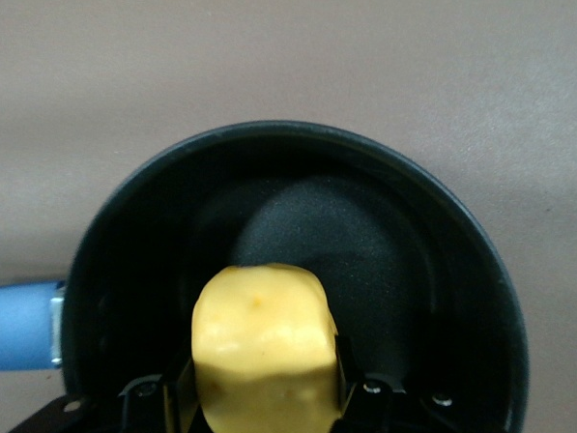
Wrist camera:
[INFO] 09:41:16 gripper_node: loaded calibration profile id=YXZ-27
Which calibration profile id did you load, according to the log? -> YXZ-27
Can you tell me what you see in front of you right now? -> I see a dark round pan with a blue handle on the left, resting on a plain surface. A smooth, rounded yellow object is at the bottom of the view, between the dark parts of my gripper and over the pan.
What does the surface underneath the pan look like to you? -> A plain greyish-brown surface
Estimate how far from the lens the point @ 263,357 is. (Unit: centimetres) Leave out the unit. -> 12.6
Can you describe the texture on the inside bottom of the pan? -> Finely speckled
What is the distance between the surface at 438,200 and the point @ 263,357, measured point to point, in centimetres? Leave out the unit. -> 7.7
